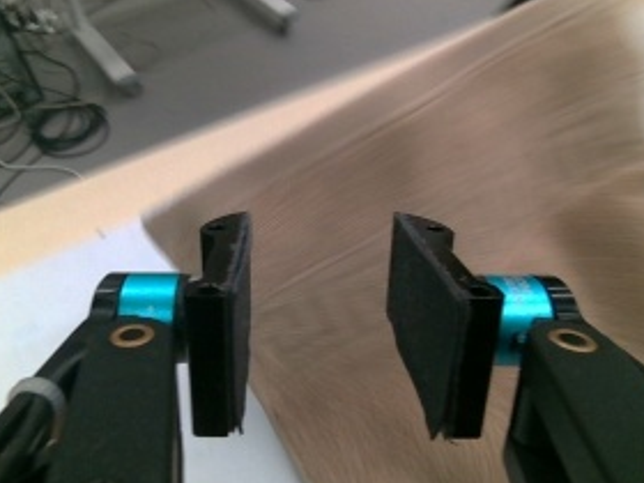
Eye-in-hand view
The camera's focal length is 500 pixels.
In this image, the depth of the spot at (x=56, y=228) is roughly 1 foot.
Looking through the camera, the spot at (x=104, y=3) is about 6 feet away.
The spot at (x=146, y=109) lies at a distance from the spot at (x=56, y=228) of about 4 feet.
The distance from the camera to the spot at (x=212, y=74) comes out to 5 feet.
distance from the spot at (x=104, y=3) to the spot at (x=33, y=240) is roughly 6 feet
